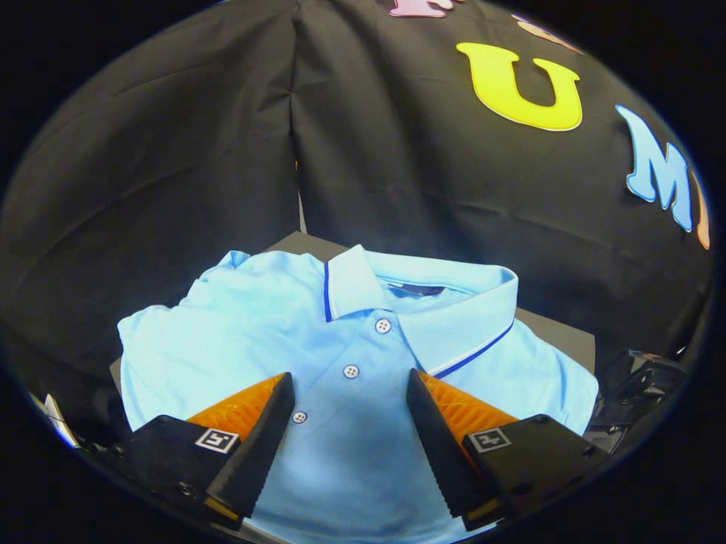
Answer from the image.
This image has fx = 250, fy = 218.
Camera distance of the folded light-blue polo shirt at column 244, row 332? No need to be exact. 18cm
Depth estimate for the surface at column 266, row 128, please. No need to be exact. 49cm
Need depth of the surface at column 209, row 145 from the camera. No need to be exact. 43cm
How far into the scene is the surface at column 221, row 199, counting from the camera? No need to be exact. 52cm
If I'm looking through this camera, how far away is the surface at column 203, row 431? No need to be exact. 6cm
